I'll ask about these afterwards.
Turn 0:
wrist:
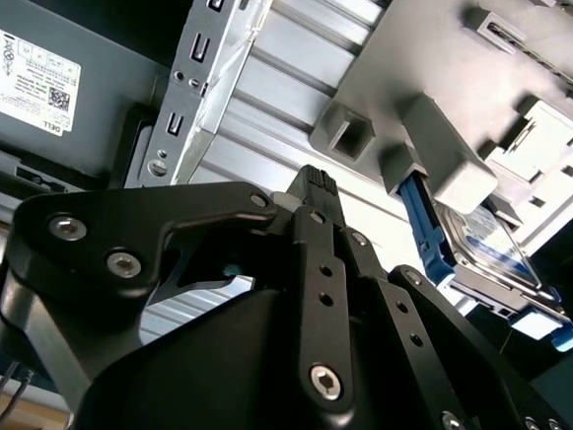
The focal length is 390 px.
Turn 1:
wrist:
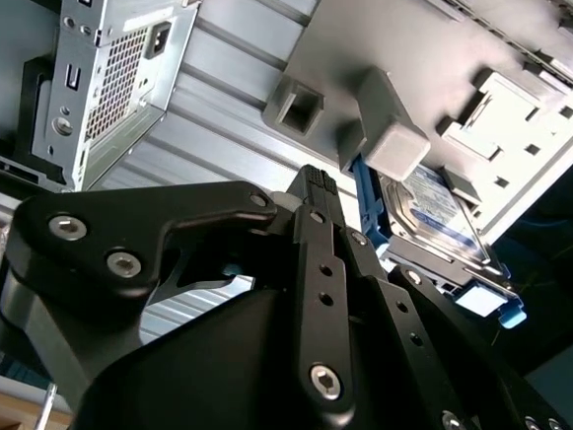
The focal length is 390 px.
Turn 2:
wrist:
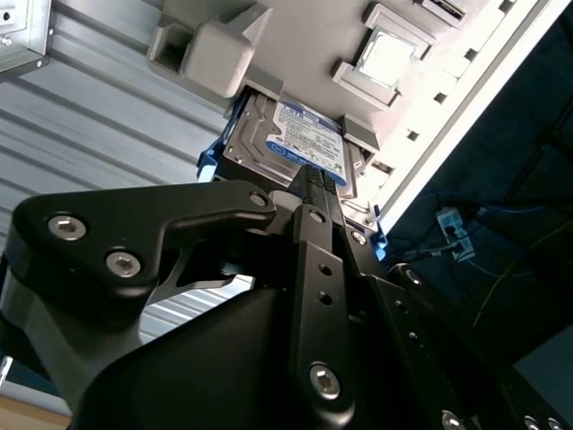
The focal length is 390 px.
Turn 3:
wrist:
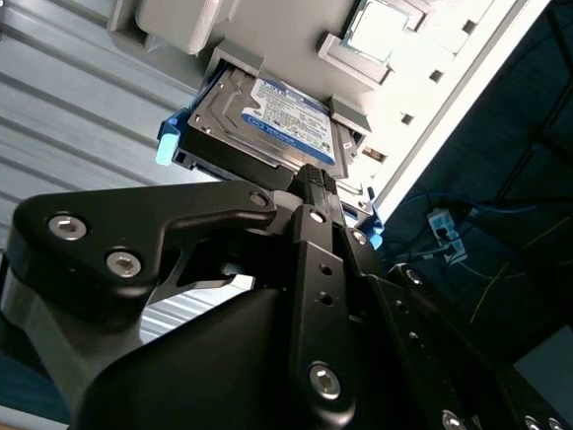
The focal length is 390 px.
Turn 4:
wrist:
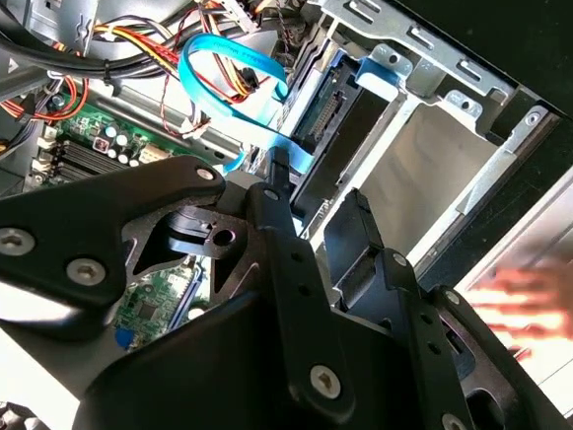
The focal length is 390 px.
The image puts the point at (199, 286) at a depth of 39 cm.
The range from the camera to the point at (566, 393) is 49 cm.
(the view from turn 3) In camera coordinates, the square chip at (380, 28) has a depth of 28 cm.
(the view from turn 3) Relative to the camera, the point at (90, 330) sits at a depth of 7 cm.
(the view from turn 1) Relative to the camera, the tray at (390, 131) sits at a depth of 21 cm.
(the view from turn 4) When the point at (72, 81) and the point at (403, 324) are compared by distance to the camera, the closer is the point at (403, 324).
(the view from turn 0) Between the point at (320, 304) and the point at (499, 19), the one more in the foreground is the point at (320, 304).
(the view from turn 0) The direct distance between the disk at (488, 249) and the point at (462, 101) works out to 13 cm.
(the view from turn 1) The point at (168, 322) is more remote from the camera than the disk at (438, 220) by 25 cm.
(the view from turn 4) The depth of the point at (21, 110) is 26 cm.
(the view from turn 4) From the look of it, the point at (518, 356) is 38 cm from the camera.
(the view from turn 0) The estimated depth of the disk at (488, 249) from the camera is 28 cm.
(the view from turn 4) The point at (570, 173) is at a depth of 35 cm.
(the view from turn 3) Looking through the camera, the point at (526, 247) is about 135 cm away.
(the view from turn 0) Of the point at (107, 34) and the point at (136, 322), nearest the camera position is the point at (136, 322).
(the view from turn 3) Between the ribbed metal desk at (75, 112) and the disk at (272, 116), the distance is 21 cm.
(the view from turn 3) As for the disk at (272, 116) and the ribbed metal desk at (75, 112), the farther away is the ribbed metal desk.
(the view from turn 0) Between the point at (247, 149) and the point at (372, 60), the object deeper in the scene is the point at (247, 149).
